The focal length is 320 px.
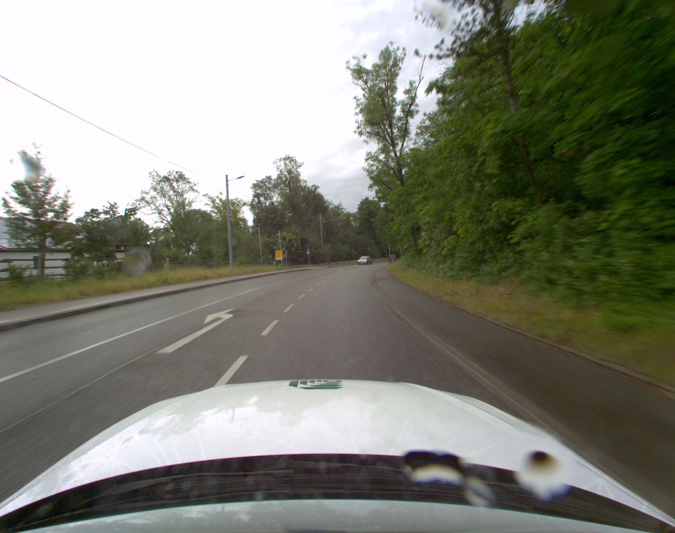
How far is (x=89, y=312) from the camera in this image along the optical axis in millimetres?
8912

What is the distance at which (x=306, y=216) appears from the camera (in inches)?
2663

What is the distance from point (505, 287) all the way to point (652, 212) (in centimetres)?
300

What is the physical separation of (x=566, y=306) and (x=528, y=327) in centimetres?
69

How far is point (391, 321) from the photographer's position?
25.9ft

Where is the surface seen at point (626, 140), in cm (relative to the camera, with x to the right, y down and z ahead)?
(461, -201, 557)

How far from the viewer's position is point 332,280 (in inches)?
855

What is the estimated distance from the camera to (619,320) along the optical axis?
4.65m

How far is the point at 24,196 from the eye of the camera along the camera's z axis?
16165mm

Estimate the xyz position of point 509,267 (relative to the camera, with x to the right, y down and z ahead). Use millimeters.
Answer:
(4347, 21, 8699)

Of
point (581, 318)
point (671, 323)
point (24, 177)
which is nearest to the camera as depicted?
point (671, 323)

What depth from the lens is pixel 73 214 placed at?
17984 mm

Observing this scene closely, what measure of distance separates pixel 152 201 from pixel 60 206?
154 ft

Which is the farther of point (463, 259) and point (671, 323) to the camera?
point (463, 259)

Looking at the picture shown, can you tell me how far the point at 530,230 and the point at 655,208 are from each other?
93.4 inches

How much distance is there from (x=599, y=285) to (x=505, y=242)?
13.7 feet

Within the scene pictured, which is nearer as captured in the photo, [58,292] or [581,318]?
[581,318]

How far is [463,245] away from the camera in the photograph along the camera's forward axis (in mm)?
11627

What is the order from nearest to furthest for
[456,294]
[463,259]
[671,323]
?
[671,323] < [456,294] < [463,259]

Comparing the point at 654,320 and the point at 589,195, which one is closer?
the point at 654,320

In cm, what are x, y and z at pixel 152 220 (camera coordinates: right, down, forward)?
(-3826, -940, 6355)

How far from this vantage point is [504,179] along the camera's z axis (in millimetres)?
9270

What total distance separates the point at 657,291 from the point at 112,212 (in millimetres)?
47125
